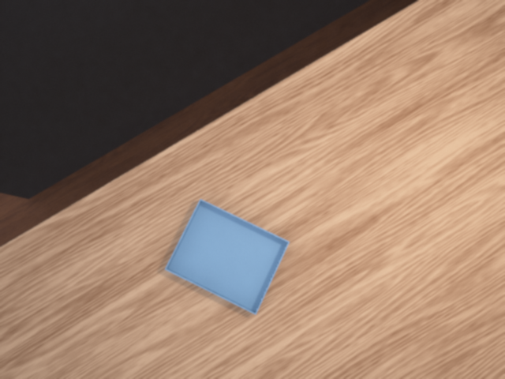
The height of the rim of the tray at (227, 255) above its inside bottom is 0.013 metres.
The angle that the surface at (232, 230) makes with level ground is 0°.
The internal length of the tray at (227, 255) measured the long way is 0.135 metres.
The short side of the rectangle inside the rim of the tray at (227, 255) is 0.105 metres.
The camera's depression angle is 81°.
